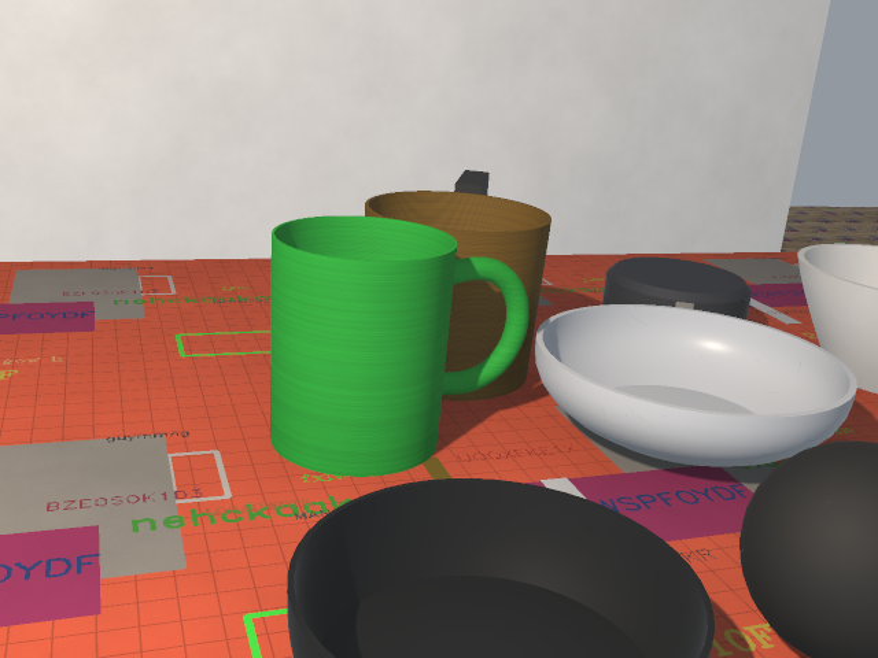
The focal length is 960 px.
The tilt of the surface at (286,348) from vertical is 1°.
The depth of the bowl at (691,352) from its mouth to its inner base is 0.033 m.
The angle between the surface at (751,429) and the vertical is 5°.
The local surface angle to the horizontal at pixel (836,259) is 70°.
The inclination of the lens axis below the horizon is 19°.
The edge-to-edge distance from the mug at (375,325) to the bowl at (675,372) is 0.005 m.
